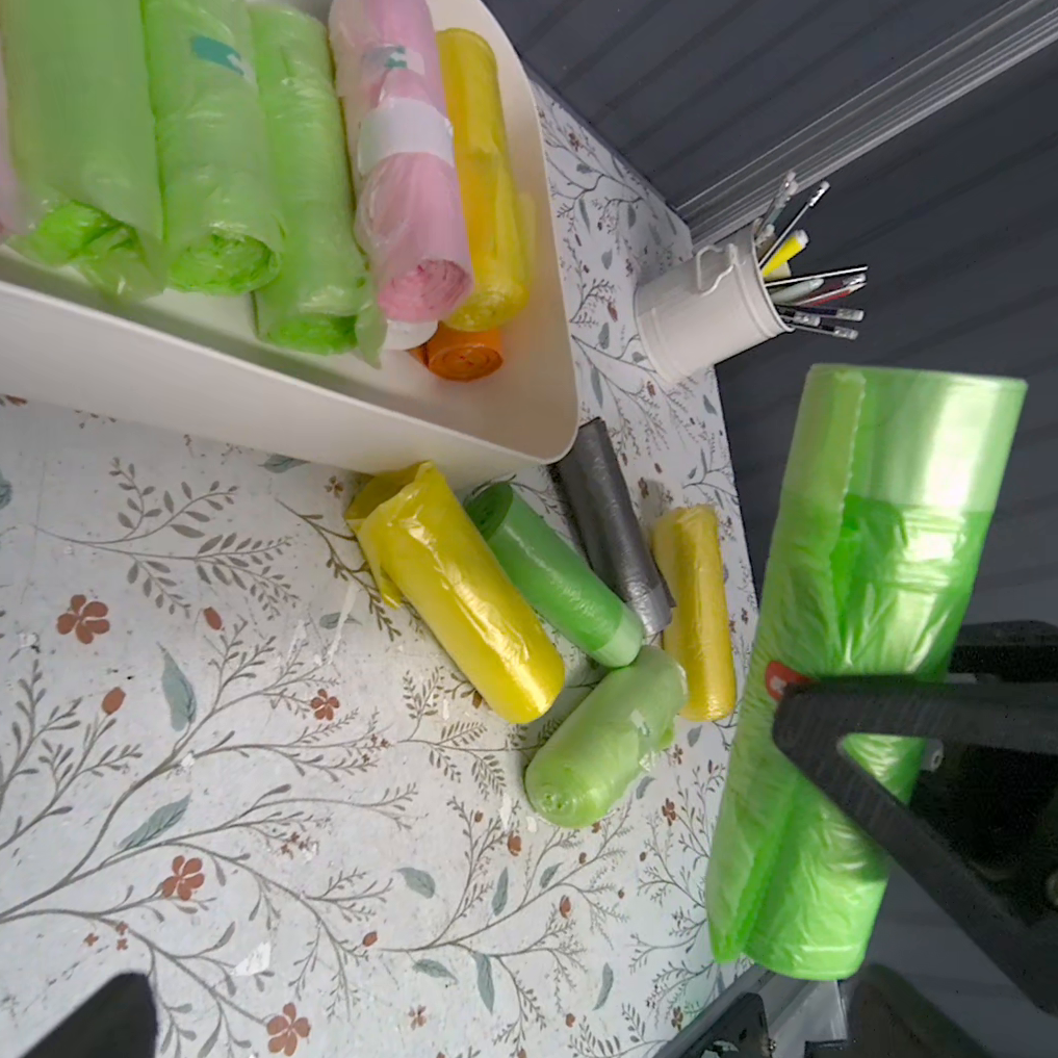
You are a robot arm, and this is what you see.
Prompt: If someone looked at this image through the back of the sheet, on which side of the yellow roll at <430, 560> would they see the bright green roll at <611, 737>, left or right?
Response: left

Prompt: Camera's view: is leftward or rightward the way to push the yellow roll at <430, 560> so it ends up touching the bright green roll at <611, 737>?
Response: rightward

